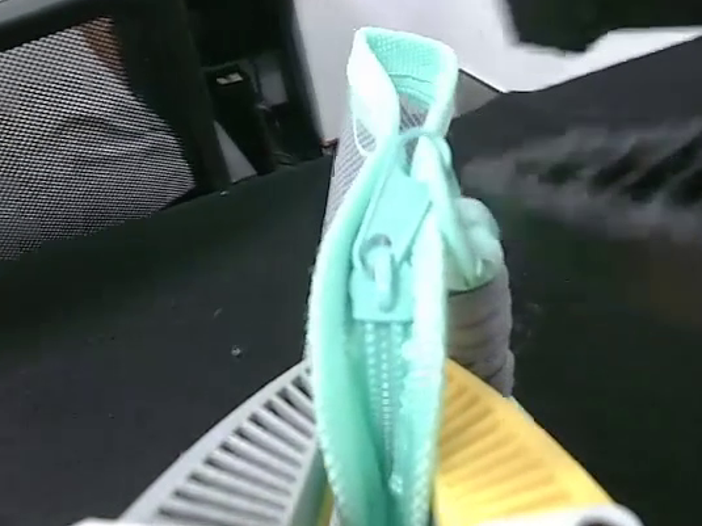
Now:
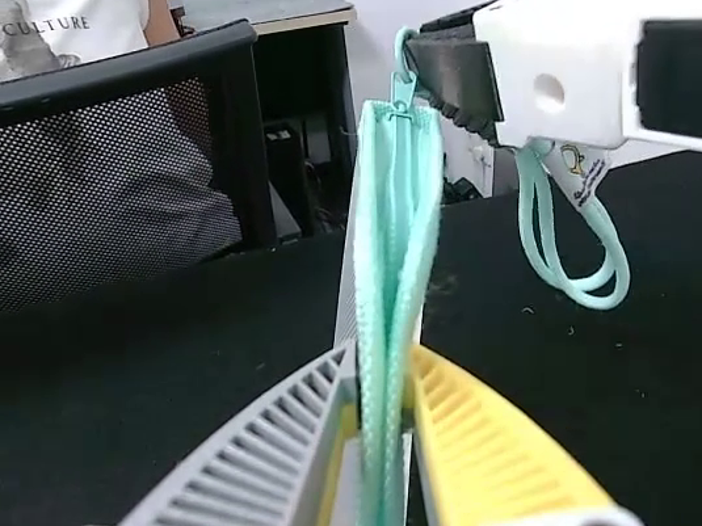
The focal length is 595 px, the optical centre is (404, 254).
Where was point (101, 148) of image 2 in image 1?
[19, 96]
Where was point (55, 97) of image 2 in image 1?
out of view
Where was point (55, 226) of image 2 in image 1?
out of view
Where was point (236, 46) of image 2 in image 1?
out of view
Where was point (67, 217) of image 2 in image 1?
out of view
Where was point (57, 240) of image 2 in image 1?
out of view
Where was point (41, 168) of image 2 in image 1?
out of view
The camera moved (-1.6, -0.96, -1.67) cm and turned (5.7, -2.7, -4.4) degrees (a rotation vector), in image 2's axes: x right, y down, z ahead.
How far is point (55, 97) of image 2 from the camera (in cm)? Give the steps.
Match in image 1: out of view, so can't triangulate
Estimated depth ≈ 48.7 cm
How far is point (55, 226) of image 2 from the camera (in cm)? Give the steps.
Match in image 1: out of view, so can't triangulate
Estimated depth ≈ 59.5 cm
